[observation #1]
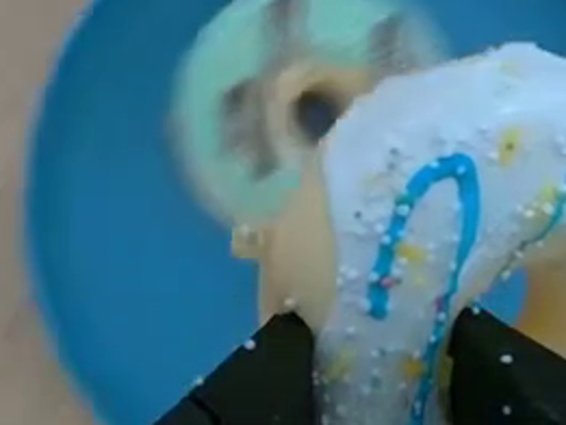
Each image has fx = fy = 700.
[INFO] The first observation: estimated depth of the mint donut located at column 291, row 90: 213 mm.
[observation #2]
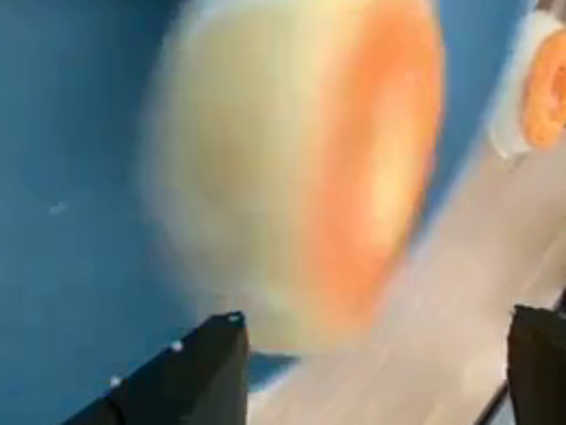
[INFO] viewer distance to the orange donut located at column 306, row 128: 115 mm.
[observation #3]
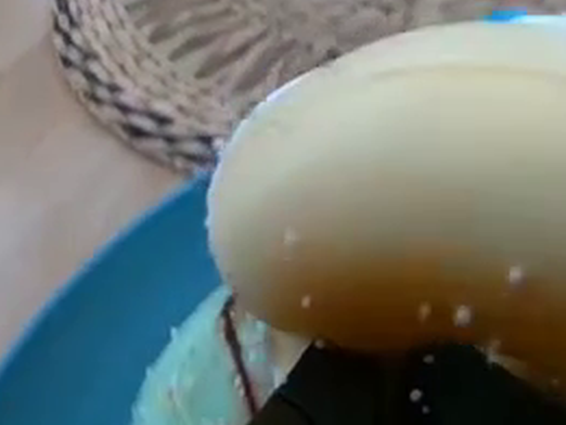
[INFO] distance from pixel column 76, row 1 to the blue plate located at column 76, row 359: 164 mm.
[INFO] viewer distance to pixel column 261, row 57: 223 mm.
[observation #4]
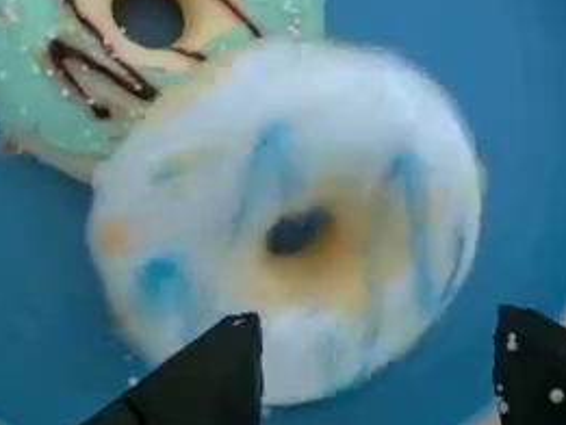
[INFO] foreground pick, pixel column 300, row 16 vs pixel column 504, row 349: Pixel column 504, row 349.
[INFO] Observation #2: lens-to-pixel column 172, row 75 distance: 120 mm.
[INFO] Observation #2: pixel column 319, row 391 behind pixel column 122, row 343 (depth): 84 mm.
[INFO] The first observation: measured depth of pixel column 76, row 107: 208 mm.
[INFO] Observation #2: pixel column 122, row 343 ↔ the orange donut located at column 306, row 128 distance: 68 mm.
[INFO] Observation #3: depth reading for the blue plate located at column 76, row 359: 154 mm.
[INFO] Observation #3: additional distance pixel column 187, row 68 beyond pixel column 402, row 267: 144 mm.
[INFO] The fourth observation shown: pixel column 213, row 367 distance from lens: 83 mm.
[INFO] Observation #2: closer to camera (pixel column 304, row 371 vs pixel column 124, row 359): Pixel column 124, row 359.
